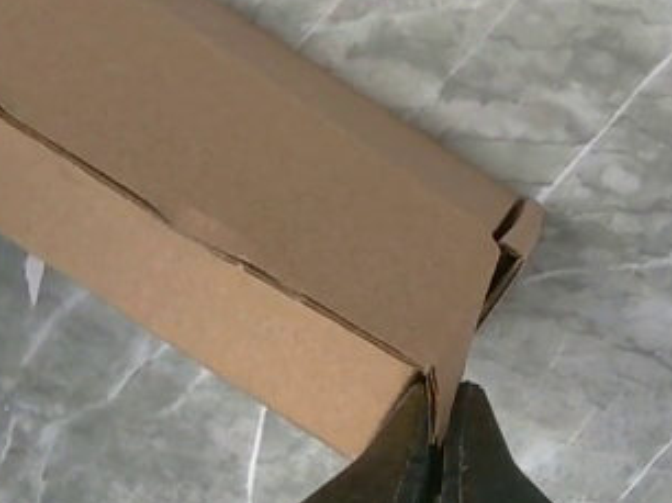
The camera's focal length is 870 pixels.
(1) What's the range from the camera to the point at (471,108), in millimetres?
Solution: The point at (471,108) has a depth from the camera of 232 mm.
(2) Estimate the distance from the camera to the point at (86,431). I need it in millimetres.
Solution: The camera is separated from the point at (86,431) by 290 mm.
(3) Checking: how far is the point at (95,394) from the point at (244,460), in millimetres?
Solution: Straight-line distance, the point at (95,394) to the point at (244,460): 52 mm.
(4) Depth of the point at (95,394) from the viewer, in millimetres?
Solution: The camera sees the point at (95,394) at a depth of 286 mm.
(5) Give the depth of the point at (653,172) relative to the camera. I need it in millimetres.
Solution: The distance from the camera to the point at (653,172) is 221 mm.
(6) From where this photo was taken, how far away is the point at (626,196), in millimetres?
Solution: The distance from the camera to the point at (626,196) comes out to 224 mm.
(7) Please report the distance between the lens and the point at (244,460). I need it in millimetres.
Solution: Seen from the camera, the point at (244,460) lies at a depth of 276 mm.
